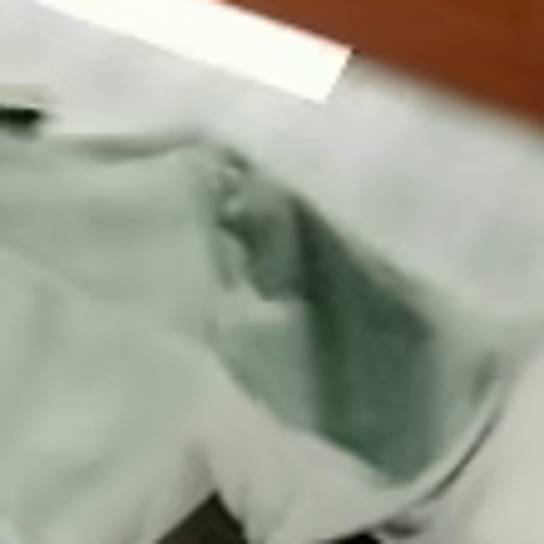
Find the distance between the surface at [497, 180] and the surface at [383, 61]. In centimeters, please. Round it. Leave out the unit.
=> 12
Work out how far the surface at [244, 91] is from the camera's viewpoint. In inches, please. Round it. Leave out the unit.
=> 30
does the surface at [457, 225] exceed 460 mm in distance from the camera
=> yes
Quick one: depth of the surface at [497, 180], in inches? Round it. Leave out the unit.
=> 27
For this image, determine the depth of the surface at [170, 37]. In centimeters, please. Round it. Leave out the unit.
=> 77
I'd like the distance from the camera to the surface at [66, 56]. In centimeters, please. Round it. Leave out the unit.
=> 79
